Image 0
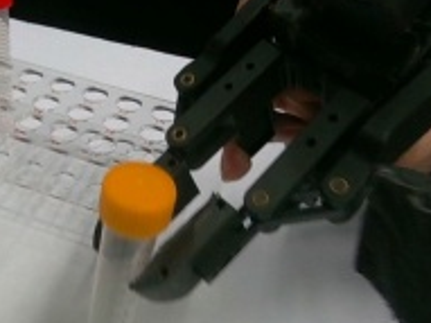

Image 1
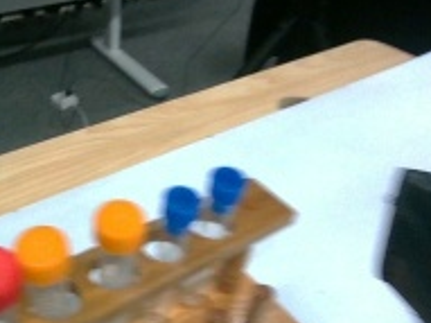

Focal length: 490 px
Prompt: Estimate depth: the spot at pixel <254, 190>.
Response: 11 inches

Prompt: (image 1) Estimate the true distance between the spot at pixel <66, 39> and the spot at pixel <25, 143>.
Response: 29 inches

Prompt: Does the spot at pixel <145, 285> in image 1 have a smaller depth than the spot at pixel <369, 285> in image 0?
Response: yes

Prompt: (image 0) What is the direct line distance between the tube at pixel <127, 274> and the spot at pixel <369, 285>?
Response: 9 inches

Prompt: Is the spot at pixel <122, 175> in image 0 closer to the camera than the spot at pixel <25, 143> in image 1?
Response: yes

